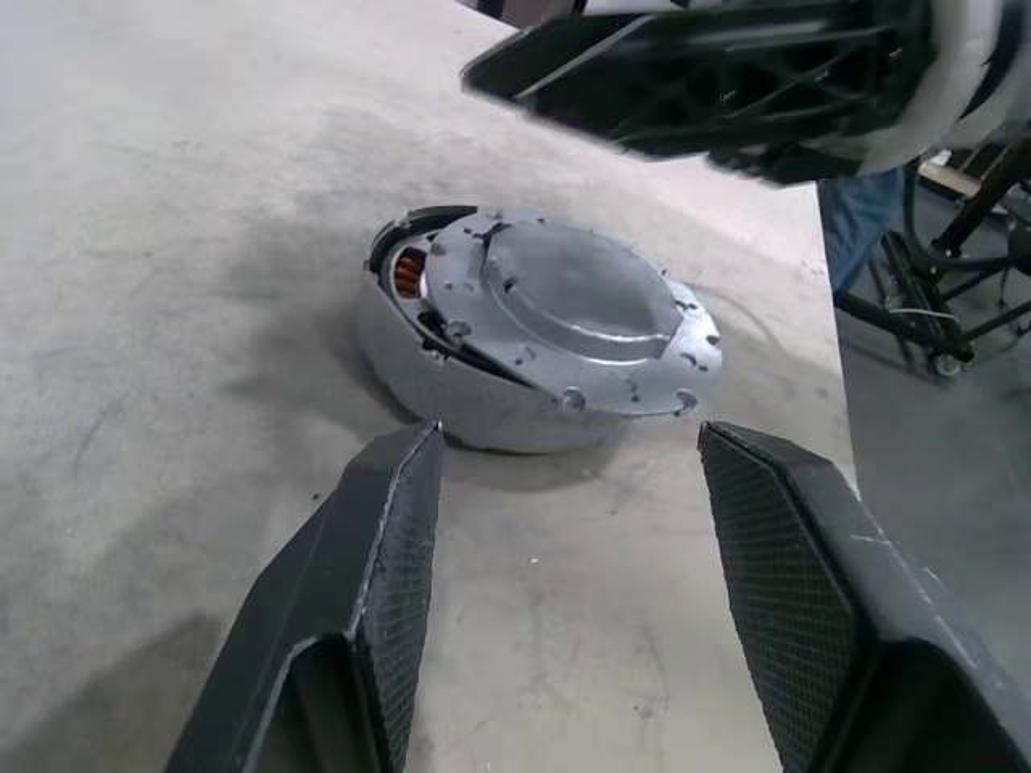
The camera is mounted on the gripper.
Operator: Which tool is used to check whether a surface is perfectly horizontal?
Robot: A spirit level
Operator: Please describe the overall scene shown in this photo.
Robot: A round, silver-grey mechanical part with its top disc sitting askew rests on a pale, scuffed work surface. Two dark gripper fingers with textured inner faces extend from the bottom of the view, and another dark gripper reaches in from the upper right. Beyond the edge of the surface, a grey floor, a patch of blue denim and a black wheeled stand are visible.
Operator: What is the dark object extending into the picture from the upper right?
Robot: It is a dark gripper attached to what appears to be another robotic arm.
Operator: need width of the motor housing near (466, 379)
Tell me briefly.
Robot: Side to side, the width of the motor housing near (466, 379) is about 100 mm.
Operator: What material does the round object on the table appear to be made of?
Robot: It appears to be made mostly of silver-grey metal.
